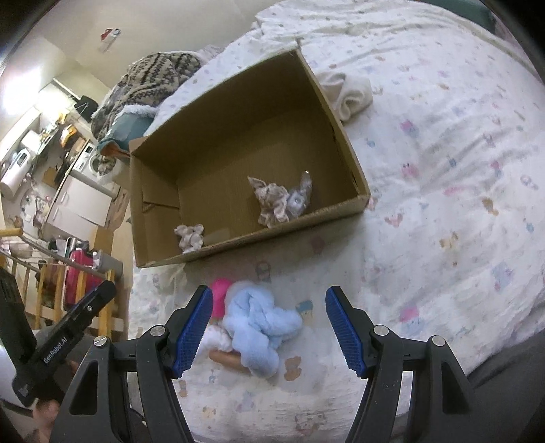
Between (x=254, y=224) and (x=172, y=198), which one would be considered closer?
(x=254, y=224)

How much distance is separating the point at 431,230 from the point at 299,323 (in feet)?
0.523

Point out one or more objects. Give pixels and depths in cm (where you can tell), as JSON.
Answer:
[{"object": "light blue fluffy cloth", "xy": [259, 327], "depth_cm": 17.7}, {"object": "crumpled clear wrapper", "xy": [300, 198]}, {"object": "rolled white cloth", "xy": [347, 94], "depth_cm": 23.0}]

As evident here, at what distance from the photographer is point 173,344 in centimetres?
6.5

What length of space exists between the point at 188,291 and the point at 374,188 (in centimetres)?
28.8

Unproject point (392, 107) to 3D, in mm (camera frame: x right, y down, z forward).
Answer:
(184, -195, 234)

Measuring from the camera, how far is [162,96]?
61.1cm

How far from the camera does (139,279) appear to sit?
1.130 feet

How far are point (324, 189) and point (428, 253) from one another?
0.140 metres

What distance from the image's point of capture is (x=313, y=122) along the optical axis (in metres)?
0.250

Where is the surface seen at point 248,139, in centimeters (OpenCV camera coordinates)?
(-3.4, -14.4, 28.9)

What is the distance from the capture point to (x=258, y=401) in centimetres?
16.4

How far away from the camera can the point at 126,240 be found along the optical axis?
1.569 m

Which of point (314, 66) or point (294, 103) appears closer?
point (294, 103)

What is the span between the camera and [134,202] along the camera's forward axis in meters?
0.252

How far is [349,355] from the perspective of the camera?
7.0cm

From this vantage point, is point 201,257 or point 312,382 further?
point 201,257

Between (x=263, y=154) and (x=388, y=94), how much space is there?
0.238m
